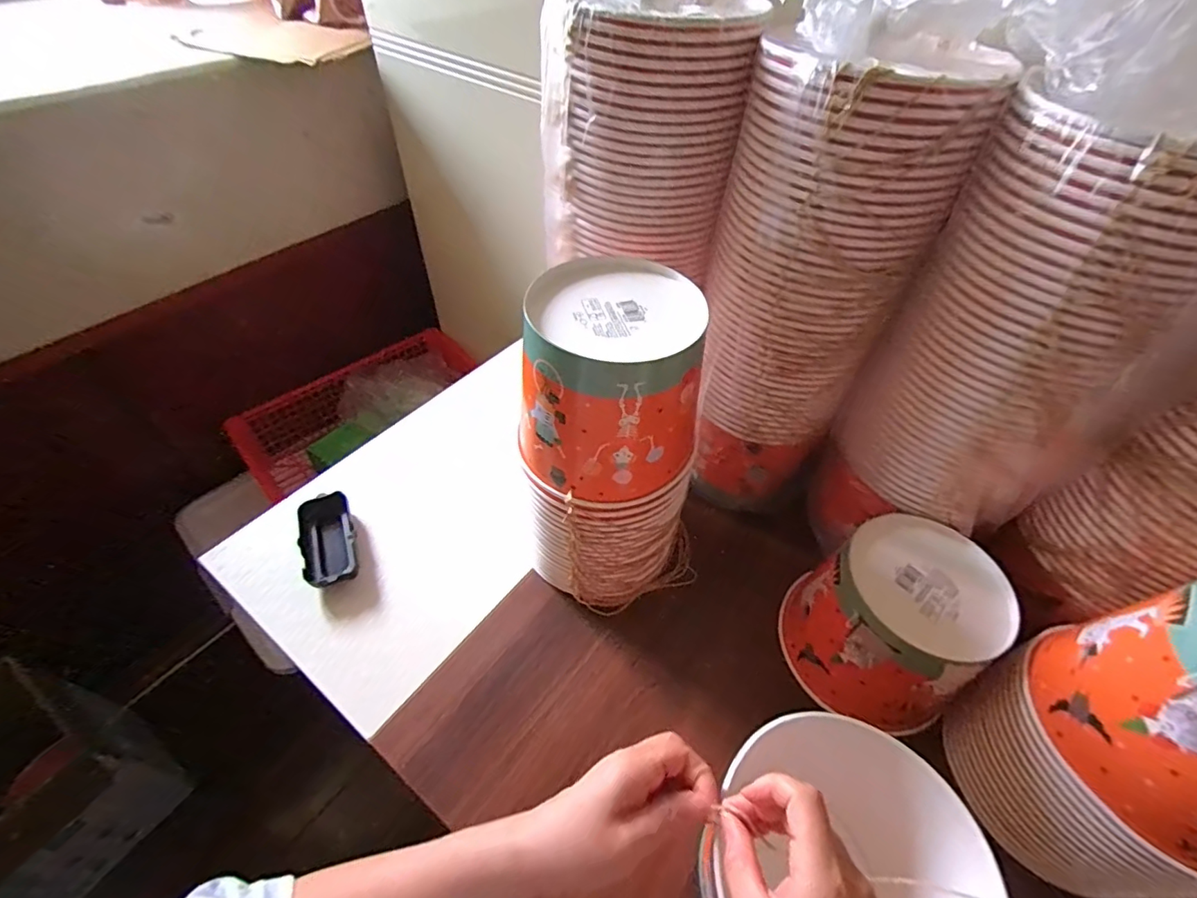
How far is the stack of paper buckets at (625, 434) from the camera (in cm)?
47.9
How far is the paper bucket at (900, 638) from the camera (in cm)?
46.9
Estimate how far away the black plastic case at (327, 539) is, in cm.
55.6
